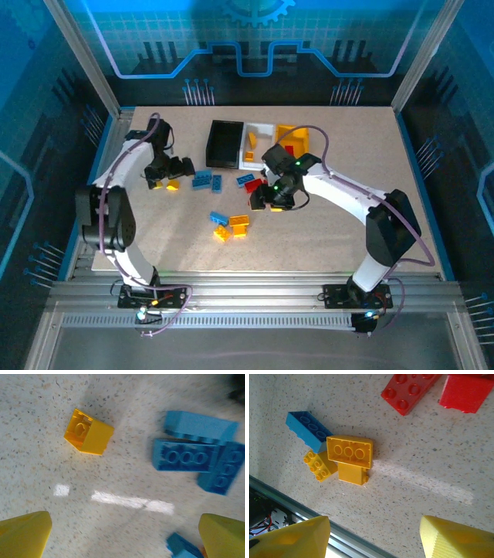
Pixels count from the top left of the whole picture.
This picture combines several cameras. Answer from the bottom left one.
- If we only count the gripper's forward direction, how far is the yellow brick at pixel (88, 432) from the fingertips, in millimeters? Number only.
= 58
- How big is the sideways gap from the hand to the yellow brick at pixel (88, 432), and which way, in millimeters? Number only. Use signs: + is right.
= -31
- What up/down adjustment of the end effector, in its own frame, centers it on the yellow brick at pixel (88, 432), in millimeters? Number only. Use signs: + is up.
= 40
